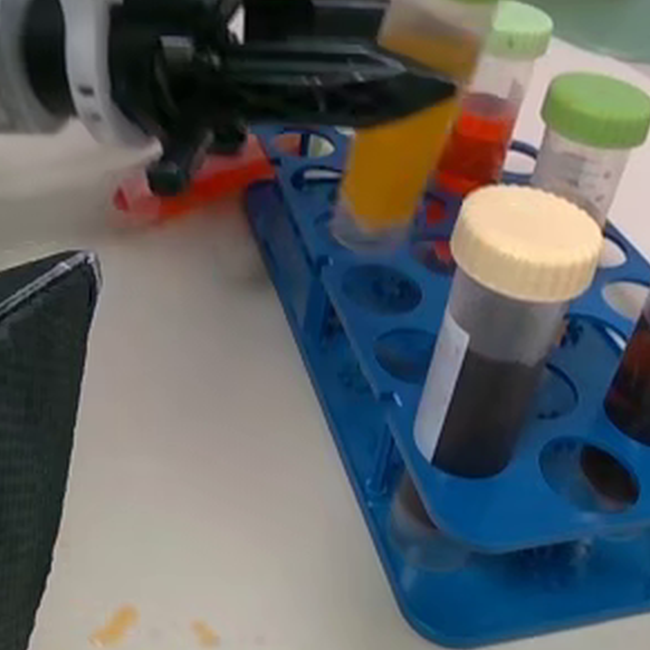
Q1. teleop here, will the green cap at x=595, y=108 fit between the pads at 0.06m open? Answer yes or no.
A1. yes

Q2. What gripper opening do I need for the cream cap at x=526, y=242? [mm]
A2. Maybe 32mm.

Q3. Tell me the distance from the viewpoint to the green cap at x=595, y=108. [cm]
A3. Somewhere near 27.2cm.

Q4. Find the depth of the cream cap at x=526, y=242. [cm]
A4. 20.0cm, roughly.

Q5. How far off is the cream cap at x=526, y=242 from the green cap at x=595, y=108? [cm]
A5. About 9.1cm.

